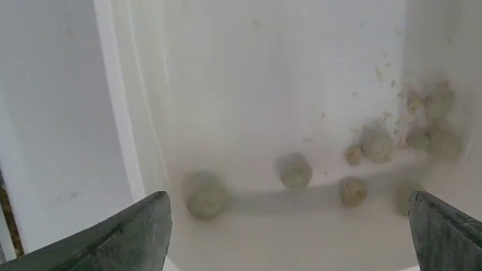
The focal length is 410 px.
Tell me whether the jaws would still fall short of the white tub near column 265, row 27 once pushed 40cm along their axis. Write 1 for yes and 0 for no.
0
is the white tub left of the jaws
Write 1 for yes and 0 for no.
1
